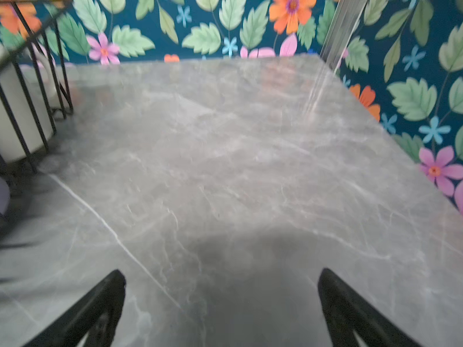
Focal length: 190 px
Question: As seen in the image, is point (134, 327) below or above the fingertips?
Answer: In the image, point (134, 327) is below the fingertips.

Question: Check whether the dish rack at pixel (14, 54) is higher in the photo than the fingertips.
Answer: Yes.

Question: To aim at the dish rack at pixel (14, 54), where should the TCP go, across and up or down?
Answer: Adjust 141 millimeters left and 94 millimeters up.

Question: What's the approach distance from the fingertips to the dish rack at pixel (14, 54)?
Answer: 89 millimeters forward.

